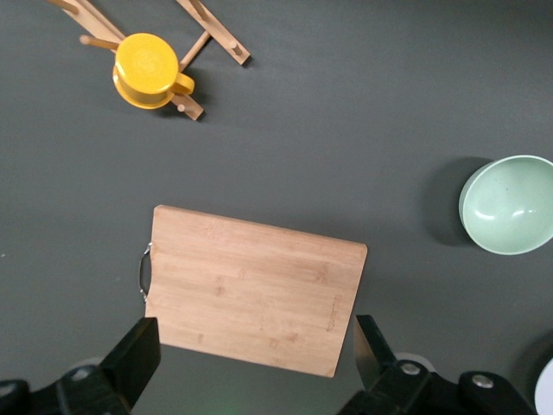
The estimated depth of point (270, 39) from the camera is 45.6 cm.
The distance from the camera to point (184, 188) is 51.3 cm.
In the real scene, point (160, 105) and point (507, 241) are separated by 51.5 cm, point to point.
The straight-line distance between point (193, 302) and point (270, 39) is 41.4 cm.
Point (193, 302) lies at roughly 54.6 cm from the camera.
Between point (507, 241) and point (201, 296), the one lying at greater depth is point (201, 296).
The distance from the camera to point (272, 75) comes out to 46.6 cm.
